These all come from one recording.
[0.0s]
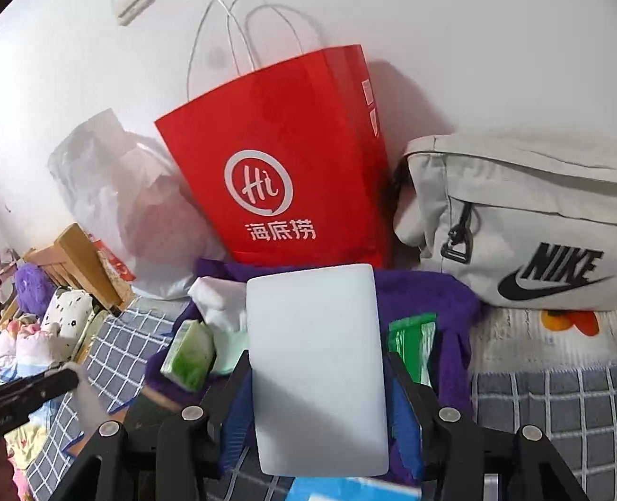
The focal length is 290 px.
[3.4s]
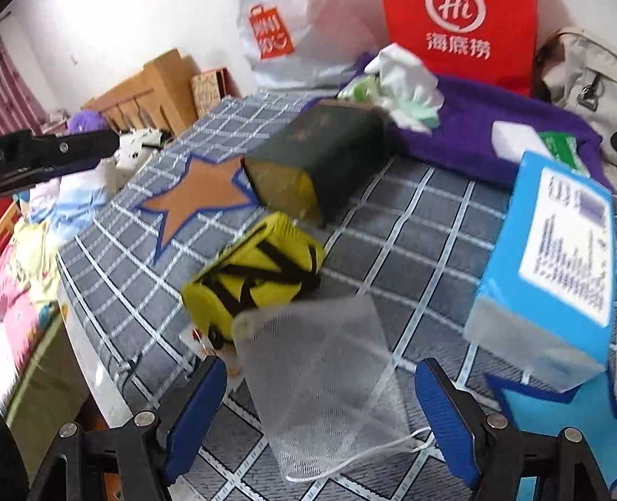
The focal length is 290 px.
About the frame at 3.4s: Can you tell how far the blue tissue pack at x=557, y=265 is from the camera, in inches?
4.5 in
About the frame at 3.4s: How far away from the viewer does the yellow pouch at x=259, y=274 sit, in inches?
8.2 in
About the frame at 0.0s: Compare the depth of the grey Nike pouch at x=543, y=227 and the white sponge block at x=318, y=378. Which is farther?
The grey Nike pouch
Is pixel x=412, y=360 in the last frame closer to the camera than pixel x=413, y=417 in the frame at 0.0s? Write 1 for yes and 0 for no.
0
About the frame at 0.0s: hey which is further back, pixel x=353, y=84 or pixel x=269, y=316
Pixel x=353, y=84
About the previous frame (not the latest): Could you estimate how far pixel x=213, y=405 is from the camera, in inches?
3.0 in
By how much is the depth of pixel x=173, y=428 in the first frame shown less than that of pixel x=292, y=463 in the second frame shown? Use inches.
2.9 in
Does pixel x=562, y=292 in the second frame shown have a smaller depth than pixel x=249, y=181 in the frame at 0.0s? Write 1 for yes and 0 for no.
1
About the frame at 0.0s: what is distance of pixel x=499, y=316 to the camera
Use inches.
10.5 in
